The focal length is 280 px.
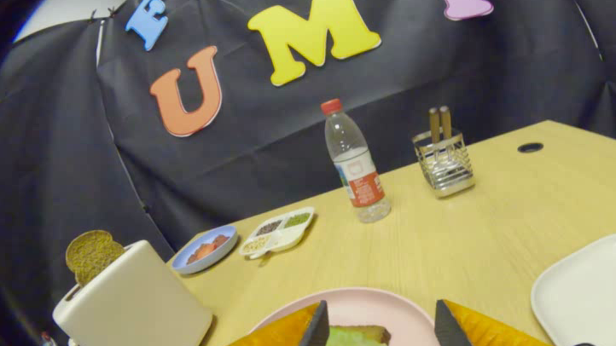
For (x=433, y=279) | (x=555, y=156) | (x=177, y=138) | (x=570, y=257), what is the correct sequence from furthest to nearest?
1. (x=177, y=138)
2. (x=555, y=156)
3. (x=433, y=279)
4. (x=570, y=257)

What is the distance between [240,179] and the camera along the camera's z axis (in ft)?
3.00

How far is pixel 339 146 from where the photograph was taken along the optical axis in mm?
437

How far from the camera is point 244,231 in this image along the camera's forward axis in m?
0.73

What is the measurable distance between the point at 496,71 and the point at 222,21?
0.93m

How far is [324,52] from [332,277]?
70.0 centimetres

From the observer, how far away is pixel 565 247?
0.17 m

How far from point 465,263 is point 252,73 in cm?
83.0

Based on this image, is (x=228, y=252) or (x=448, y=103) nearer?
(x=228, y=252)

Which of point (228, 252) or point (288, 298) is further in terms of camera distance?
point (228, 252)

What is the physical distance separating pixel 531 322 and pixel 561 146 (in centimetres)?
42.9

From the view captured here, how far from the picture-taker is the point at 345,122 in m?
0.43

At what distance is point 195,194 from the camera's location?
3.156 ft

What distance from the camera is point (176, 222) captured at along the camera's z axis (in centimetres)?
100.4

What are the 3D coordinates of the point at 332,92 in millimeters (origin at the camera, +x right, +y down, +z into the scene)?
(61, -271, 778)

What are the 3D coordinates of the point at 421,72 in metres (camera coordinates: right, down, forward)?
(0.306, -0.337, 0.691)

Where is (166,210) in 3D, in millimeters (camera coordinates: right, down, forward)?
(-589, 157, 997)

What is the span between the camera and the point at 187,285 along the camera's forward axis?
53.9 cm

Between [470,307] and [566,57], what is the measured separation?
0.91 m

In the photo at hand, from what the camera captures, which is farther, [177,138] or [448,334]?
[177,138]

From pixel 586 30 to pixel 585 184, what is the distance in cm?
77.9

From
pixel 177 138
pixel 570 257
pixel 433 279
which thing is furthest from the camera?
pixel 177 138

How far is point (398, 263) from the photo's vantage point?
310 millimetres
